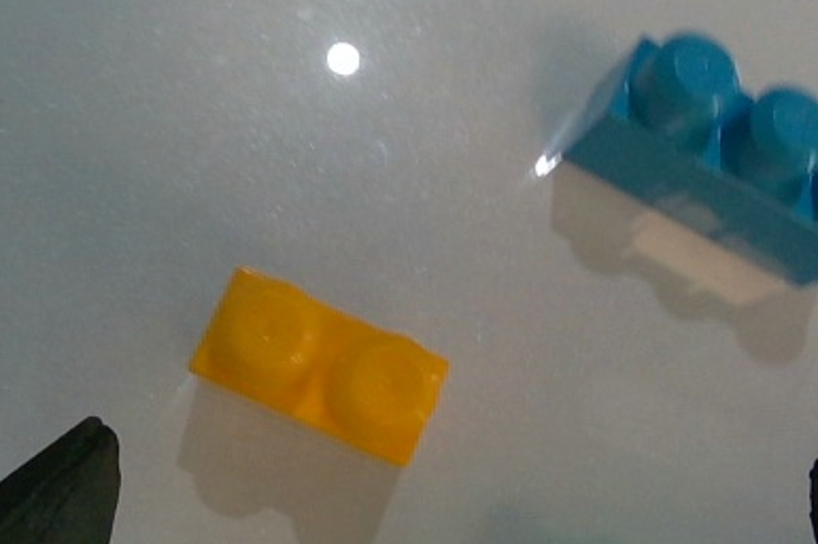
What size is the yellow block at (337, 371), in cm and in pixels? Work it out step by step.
Physical size ≈ 5.7 cm
Opposite edges: (213, 315), (430, 414)
Apparent size = sqrt((430 - 213)^2 + (414 - 315)^2) = 239 px
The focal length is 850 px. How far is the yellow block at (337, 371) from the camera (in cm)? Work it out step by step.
Depth = focal length * physical size / apparent size = 850 * 5.7 / 239 = 20.3 cm
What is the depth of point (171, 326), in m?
0.255
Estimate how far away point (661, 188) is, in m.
0.272
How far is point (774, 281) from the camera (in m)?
0.292
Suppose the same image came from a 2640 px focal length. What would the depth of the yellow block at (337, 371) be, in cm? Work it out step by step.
Depth = focal length * physical size / apparent size = 2640 * 5.7 / 239 = 63.0 cm
